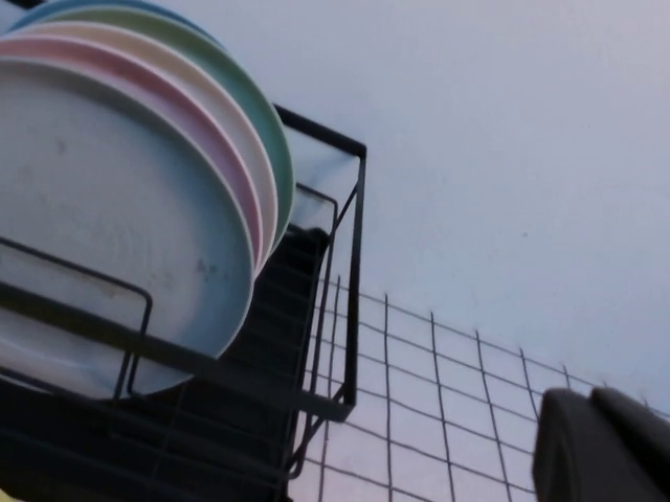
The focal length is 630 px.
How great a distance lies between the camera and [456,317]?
0.60 meters

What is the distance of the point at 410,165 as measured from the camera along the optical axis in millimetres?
515

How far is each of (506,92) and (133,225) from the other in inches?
11.83

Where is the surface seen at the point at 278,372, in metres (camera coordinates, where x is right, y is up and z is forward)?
(-0.033, -0.079, 0.435)

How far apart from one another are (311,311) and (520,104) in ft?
0.73

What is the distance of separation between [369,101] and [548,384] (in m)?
0.31

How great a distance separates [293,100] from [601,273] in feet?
1.01

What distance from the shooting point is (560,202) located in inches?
20.63

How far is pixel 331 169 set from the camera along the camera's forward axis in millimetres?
524

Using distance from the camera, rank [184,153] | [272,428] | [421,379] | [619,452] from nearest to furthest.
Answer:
[619,452], [184,153], [272,428], [421,379]

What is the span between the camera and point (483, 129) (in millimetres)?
492

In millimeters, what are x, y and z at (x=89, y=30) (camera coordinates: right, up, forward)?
(-111, 107, 300)

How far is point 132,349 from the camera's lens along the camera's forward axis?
0.25 m

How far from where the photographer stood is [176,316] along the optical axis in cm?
33.5

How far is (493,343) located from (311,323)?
0.21 meters

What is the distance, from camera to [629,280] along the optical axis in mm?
564

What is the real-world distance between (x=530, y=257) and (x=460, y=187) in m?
0.10

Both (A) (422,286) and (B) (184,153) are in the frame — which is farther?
(A) (422,286)

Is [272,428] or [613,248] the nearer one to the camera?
[272,428]

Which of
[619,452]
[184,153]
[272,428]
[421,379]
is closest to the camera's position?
[619,452]

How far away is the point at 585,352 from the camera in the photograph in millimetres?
616

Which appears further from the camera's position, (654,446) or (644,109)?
(644,109)

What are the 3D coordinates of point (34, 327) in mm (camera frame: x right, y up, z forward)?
(-159, -38, 347)
